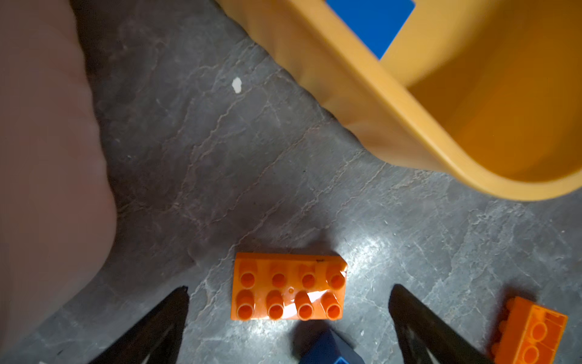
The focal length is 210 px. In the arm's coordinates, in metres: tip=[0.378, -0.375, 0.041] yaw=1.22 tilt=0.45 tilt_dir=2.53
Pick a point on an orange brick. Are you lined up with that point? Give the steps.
Orange brick: pixel (283, 271)
Where the gripper would land: (282, 279)
Error right in the picture ≈ 0.001 m
Error up in the picture ≈ 0.004 m
Picture right, in the arm's axes = (cos(yaw), sin(yaw)) = (cos(1.22), sin(1.22)) = (0.344, 0.939)
Picture up, in the arm's axes = (-sin(yaw), cos(yaw)) = (-0.939, 0.344)
Move = error right × picture right + error up × picture up = 0.001 × (0.344, 0.939) + 0.004 × (-0.939, 0.344) = (-0.003, 0.002) m
Goal = tip + move = (0.378, -0.375) + (-0.003, 0.002) = (0.375, -0.373) m
Distance to move = √((-0.003)² + 0.002²) = 0.004 m
Lined up (within 0.02 m)? 0.004 < 0.02, so yes
